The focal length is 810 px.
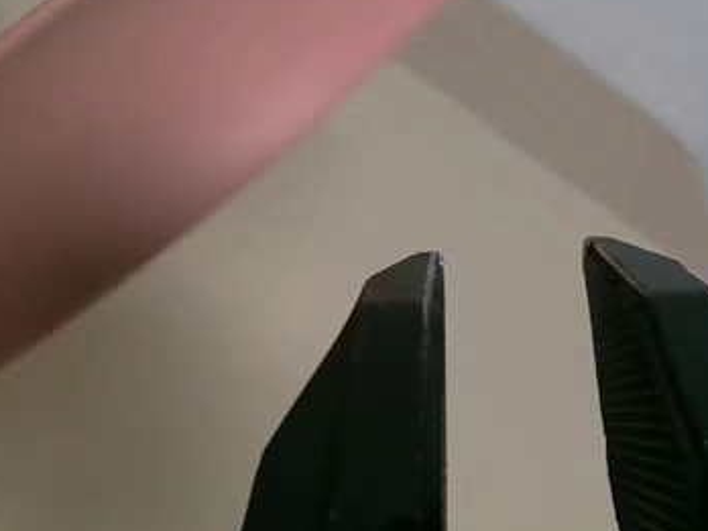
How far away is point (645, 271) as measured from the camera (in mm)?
80

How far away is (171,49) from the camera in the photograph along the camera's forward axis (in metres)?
0.094

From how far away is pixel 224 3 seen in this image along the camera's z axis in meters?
0.096

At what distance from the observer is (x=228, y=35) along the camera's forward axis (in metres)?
0.094

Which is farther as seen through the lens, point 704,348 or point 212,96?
point 212,96

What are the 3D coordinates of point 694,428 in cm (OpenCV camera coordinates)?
(2.6, 1.3, 6.0)

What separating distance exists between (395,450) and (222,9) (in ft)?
0.190

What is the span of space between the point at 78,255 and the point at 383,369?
0.044 m

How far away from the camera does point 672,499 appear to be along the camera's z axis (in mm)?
64

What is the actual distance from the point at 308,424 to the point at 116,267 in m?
0.040

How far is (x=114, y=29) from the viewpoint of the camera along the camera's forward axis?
0.097 m

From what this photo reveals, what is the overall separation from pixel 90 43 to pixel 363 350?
0.171 feet

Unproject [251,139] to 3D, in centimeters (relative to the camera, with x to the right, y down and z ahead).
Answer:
(-1.2, -1.5, 9.5)

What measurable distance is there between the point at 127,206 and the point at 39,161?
1.1 cm

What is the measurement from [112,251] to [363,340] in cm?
3.7

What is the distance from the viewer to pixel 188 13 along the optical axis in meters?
0.096

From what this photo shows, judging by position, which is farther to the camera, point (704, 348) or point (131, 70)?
point (131, 70)

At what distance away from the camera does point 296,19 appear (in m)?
0.095

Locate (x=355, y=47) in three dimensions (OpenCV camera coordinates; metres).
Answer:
(0.000, -0.026, 0.097)

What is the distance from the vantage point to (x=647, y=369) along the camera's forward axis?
0.227 ft
